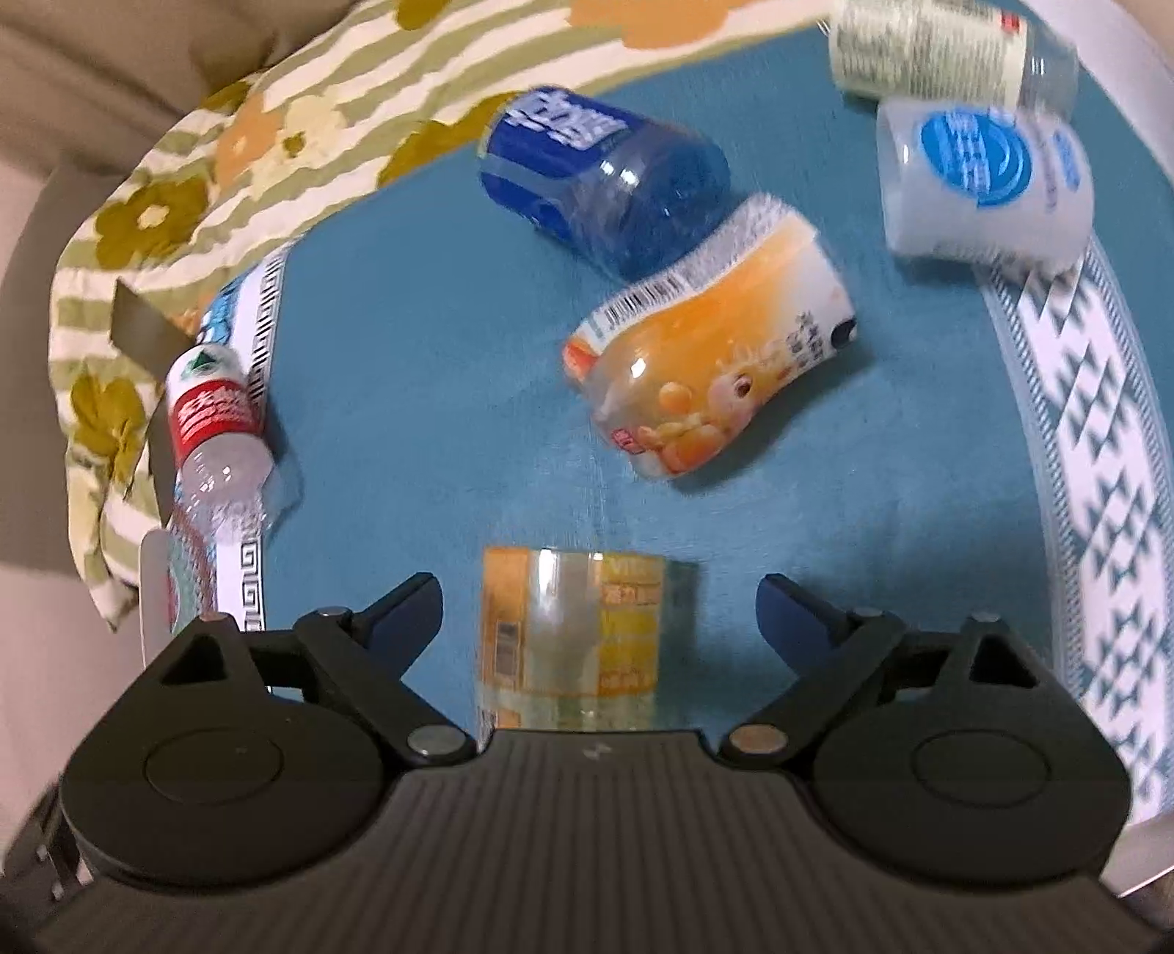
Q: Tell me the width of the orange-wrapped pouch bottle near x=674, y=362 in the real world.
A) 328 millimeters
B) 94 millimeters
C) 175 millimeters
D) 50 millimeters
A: D
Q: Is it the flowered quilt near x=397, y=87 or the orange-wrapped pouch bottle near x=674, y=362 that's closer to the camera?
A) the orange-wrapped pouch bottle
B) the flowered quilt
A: A
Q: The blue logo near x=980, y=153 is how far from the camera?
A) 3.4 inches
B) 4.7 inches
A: B
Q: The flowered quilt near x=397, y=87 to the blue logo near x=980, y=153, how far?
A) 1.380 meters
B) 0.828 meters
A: B
